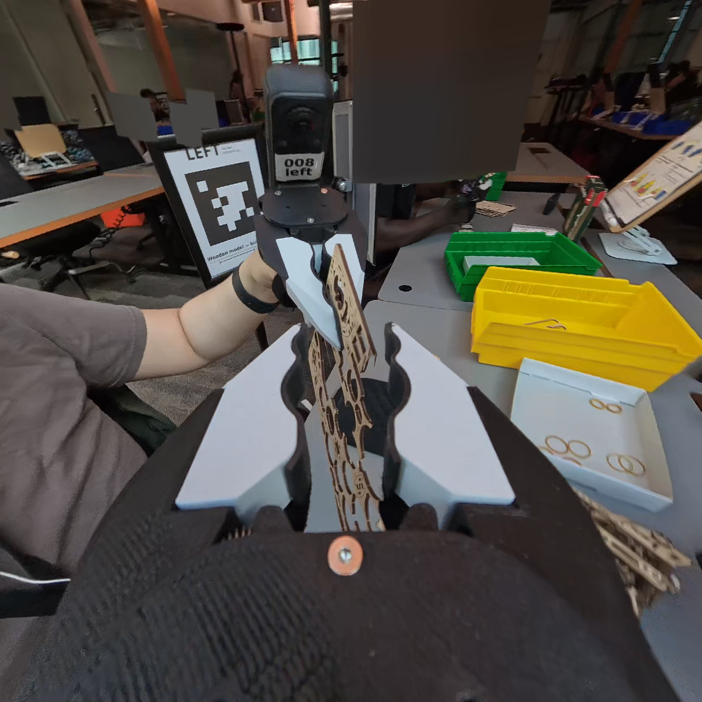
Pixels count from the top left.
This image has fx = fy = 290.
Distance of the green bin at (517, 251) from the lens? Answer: About 82.8 cm.
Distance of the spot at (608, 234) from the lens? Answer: About 101.8 cm.
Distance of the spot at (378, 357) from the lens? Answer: About 57.8 cm.
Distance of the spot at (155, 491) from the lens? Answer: About 6.4 cm.
